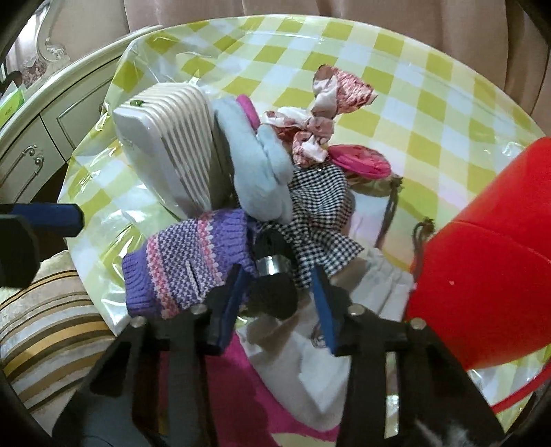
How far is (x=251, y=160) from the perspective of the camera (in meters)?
0.105

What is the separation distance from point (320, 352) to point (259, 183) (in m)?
0.111

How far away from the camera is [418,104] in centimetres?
26.8

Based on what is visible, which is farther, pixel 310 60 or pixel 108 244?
pixel 310 60

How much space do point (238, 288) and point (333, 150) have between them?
0.542ft

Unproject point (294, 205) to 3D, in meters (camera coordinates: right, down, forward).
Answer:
(0.013, -0.008, 0.156)

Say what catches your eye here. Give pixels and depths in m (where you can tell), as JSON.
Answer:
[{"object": "pink cloth", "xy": [234, 385], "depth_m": 0.104}, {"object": "cream dresser", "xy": [51, 113]}, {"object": "grey drawstring pouch", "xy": [380, 285], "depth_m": 0.132}, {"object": "red thermos jug", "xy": [481, 275]}, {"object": "light blue glove", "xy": [258, 172], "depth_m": 0.105}, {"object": "pink patterned scrunchie", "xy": [330, 99], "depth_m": 0.154}]

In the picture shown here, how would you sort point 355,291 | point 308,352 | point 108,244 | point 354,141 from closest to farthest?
point 308,352 → point 355,291 → point 108,244 → point 354,141

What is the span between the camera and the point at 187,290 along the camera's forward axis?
13.6 cm

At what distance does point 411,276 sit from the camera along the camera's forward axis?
12.8 centimetres

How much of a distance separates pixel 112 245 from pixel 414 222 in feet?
1.043

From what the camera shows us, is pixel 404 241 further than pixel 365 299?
Yes

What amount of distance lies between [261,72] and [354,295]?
410mm

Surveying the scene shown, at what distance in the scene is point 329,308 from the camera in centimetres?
8.1

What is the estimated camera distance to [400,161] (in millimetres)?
244

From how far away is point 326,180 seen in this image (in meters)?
0.184

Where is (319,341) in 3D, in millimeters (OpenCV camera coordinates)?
(27, 83, 121)

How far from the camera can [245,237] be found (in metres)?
0.139
